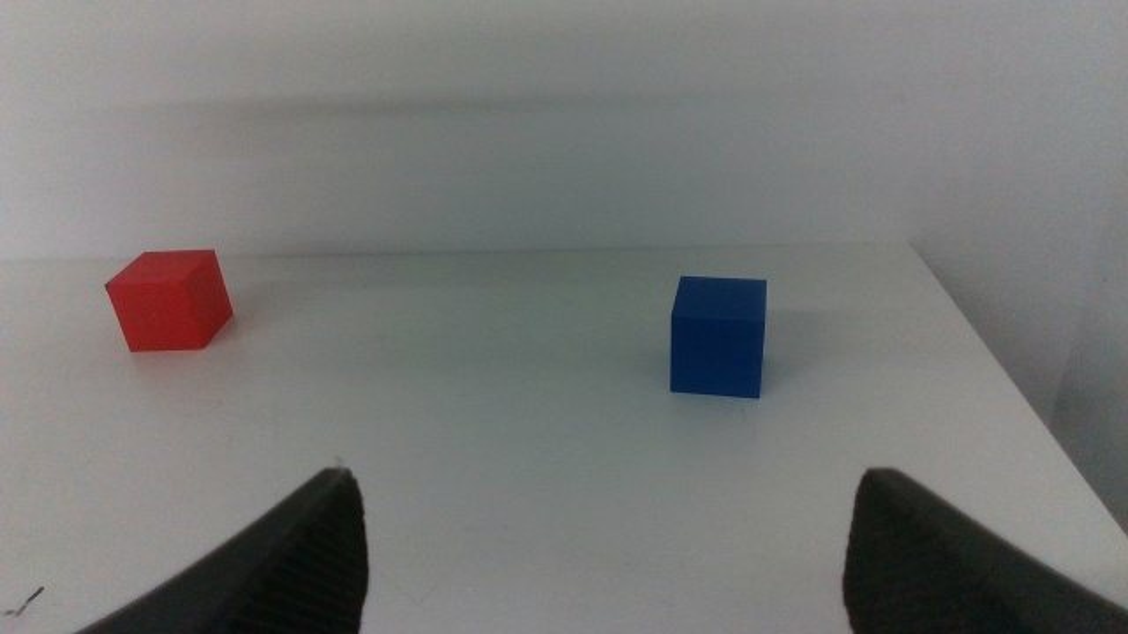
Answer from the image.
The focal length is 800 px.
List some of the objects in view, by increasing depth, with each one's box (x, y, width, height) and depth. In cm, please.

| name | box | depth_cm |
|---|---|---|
| blue cube | [670, 276, 97, 122] | 42.7 |
| red cube | [106, 250, 127, 102] | 51.2 |

